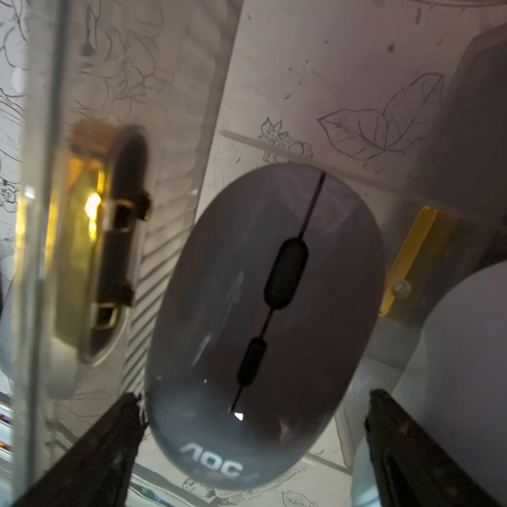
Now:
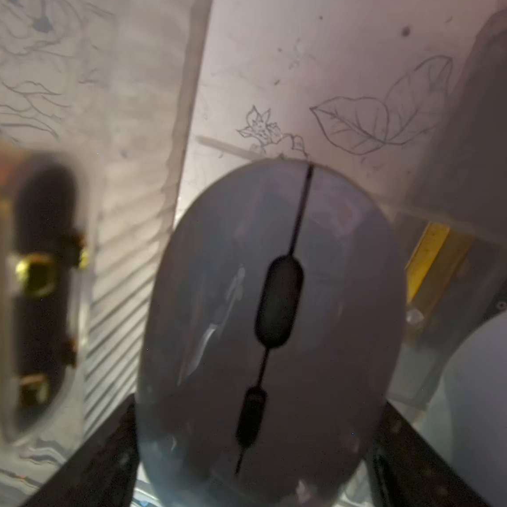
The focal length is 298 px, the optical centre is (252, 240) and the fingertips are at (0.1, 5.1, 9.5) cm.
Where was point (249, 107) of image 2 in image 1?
[264, 119]
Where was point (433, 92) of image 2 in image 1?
[427, 104]
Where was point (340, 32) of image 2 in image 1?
[343, 54]
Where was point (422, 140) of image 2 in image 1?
[417, 147]
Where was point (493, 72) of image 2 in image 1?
[478, 86]
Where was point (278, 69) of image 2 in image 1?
[289, 86]
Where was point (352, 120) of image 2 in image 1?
[355, 129]
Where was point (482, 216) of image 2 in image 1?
[465, 203]
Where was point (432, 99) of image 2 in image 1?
[426, 110]
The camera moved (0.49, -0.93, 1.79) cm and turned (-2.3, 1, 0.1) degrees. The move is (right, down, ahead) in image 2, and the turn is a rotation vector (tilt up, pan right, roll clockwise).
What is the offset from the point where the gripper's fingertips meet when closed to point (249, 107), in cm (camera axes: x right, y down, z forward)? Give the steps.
Match in image 1: (264, 119)
Lens distortion: small, but non-square pixels can throw off triangulation
Estimated depth ≈ 14.9 cm
Right of the camera ≈ -0.1 cm
Down from the camera ≈ -6.2 cm
Offset = (right, down, depth) − fingertips = (-0.1, -6.2, 14.9) − (0.1, 5.1, 9.5) = (-0.2, -11.3, 5.4) cm
If I closed now, would that point be between the fingertips? no
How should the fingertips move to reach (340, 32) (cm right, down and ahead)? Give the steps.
Match in image 1: (343, 54)
Lens distortion: small
Corrected for the turn = (343, 54) rotated by (2.3, -1, -0.1) degrees = (339, 38)
Shift in y = 38 − 32 = 6 px, too small to triangulate
Estimated depth ≈ 13.7 cm
Right of the camera ≈ 4.1 cm
Down from the camera ≈ -8.9 cm
Offset = (right, down, depth) − fingertips = (4.1, -8.9, 13.7) − (0.1, 5.1, 9.5) = (4.0, -14.0, 4.2) cm
If I closed now, would that point be between the fingertips? no
